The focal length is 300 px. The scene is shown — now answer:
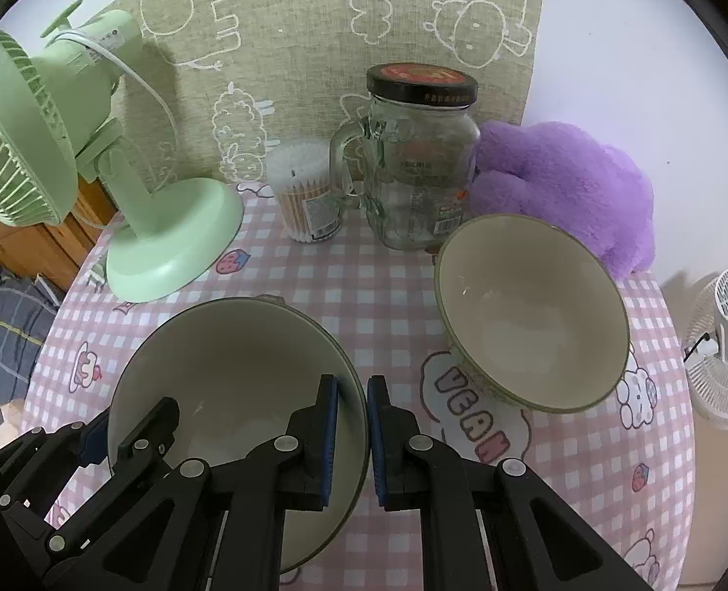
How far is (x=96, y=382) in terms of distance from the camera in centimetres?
17.9

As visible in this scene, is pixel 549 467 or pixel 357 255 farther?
pixel 357 255

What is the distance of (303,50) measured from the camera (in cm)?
20.0

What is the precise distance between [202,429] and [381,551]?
0.125m

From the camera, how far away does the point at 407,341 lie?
0.670 ft

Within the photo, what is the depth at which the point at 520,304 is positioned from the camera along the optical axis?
0.600ft

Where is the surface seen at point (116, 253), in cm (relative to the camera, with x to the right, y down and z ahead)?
(-26.3, -4.9, 24.1)

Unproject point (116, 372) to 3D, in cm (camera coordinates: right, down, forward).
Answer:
(-20.9, 6.3, 18.6)

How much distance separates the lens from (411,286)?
0.755 ft

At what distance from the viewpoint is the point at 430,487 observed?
0.199ft

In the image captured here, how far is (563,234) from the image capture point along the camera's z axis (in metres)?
0.168

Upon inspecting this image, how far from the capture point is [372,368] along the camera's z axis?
19.3cm

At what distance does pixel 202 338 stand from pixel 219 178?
0.265m

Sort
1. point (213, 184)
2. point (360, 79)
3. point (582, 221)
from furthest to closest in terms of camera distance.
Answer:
point (213, 184)
point (360, 79)
point (582, 221)

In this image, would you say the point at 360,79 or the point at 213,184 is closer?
the point at 360,79

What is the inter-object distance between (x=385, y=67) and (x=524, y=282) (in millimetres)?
170

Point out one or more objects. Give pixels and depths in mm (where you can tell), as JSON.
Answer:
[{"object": "white fan", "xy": [726, 335]}, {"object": "green desk fan", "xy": [171, 237], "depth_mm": 244}, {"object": "purple plush", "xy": [569, 188], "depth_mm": 198}, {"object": "lidded glass jar", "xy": [421, 159]}]

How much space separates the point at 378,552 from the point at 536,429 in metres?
0.126
